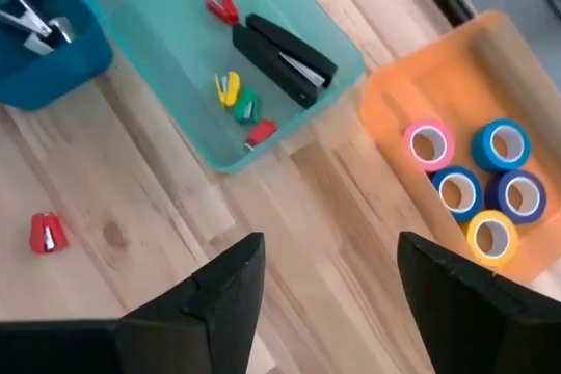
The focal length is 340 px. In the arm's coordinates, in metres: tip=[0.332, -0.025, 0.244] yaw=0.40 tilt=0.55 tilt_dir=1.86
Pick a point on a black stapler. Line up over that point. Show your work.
Black stapler: at (282, 60)
Where the gripper would land: (296, 248)
Error right in the image ≈ -0.017 m
Error up in the image ≈ 0.203 m
Image right, in the arm's axes = (cos(yaw), sin(yaw)) = (cos(0.40), sin(0.40)) = (0.921, 0.389)
Image up, in the arm's axes = (-sin(yaw), cos(yaw)) = (-0.389, 0.921)
Move = error right · image right + error up · image up = -0.017 · (0.921, 0.389) + 0.203 · (-0.389, 0.921) = (-0.095, 0.180) m
Target = tip + move = (0.332, -0.025) + (-0.095, 0.180) = (0.237, 0.155) m
Length of the move = √((-0.095)² + 0.180²) = 0.204 m
Lined up already (within 0.02 m)? 0.204 ≥ 0.02, so no
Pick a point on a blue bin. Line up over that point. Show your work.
Blue bin: at (28, 52)
Where the gripper would land: (296, 248)
Error right in the image ≈ -0.293 m
Error up in the image ≈ 0.209 m
Image right, in the arm's axes = (cos(yaw), sin(yaw)) = (cos(0.40), sin(0.40)) = (0.921, 0.389)
Image up, in the arm's axes = (-sin(yaw), cos(yaw)) = (-0.389, 0.921)
Move = error right · image right + error up · image up = -0.293 · (0.921, 0.389) + 0.209 · (-0.389, 0.921) = (-0.351, 0.079) m
Target = tip + move = (0.332, -0.025) + (-0.351, 0.079) = (-0.019, 0.054) m
Length of the move = √((-0.351)² + 0.079²) = 0.360 m
Lined up already (within 0.02 m)? 0.360 ≥ 0.02, so no
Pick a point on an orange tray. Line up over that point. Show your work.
Orange tray: at (548, 94)
Where the gripper would land: (296, 248)
Error right in the image ≈ 0.286 m
Error up in the image ≈ 0.172 m
Image right, in the arm's axes = (cos(yaw), sin(yaw)) = (cos(0.40), sin(0.40)) = (0.921, 0.389)
Image up, in the arm's axes = (-sin(yaw), cos(yaw)) = (-0.389, 0.921)
Move = error right · image right + error up · image up = 0.286 · (0.921, 0.389) + 0.172 · (-0.389, 0.921) = (0.196, 0.270) m
Target = tip + move = (0.332, -0.025) + (0.196, 0.270) = (0.528, 0.245) m
Length of the move = √(0.196² + 0.270²) = 0.334 m
Lined up already (within 0.02 m)? 0.334 ≥ 0.02, so no
